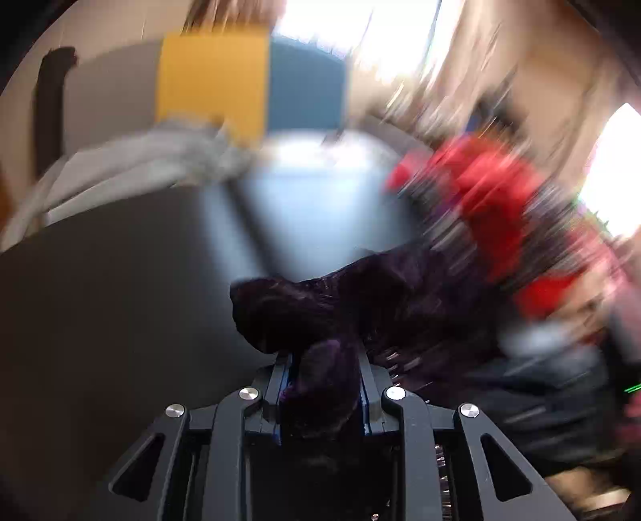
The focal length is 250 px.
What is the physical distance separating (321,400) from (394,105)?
1.522 m

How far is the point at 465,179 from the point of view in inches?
12.21

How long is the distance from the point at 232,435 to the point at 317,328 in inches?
2.04

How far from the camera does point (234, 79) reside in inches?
23.10

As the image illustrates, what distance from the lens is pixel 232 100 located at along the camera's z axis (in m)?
0.635

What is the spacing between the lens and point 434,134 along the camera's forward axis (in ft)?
3.432

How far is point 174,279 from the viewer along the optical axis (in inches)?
7.27

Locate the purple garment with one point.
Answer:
[360,296]

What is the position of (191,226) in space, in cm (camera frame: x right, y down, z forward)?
(-13.7, -5.6, 23.3)

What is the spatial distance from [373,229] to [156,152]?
537 mm

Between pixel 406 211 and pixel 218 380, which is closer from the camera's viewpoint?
pixel 218 380

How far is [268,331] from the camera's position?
103 mm

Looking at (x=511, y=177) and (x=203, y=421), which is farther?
(x=511, y=177)

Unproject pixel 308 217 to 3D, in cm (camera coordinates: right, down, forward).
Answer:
(-1.3, -7.1, 28.0)

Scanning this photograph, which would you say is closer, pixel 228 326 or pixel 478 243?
pixel 228 326

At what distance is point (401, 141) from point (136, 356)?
0.931 m

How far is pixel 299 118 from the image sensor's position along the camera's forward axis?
0.809 m

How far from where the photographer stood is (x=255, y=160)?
2.185 feet
